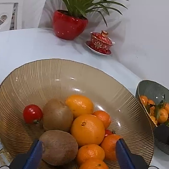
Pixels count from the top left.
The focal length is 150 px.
depth from camera for the cherry tomato at (32, 114)
(Unit: meters)
=> Close to 0.216 meters.
Please tell me whether the big orange at (87, 129) or the red lidded cup at (100, 41) is farther from the camera.
=> The red lidded cup is further.
Can you tell how much farther the camera is from the red potted plant at (70, 25) than from the amber bowl at (35, 76) in meters?
=> 0.290 meters behind.
Tell me if the white table at (21, 46) is farther away than pixel (136, 120).
=> Yes
quick q: pixel (66, 106) under 0.49 meters from the cam?
=> Yes
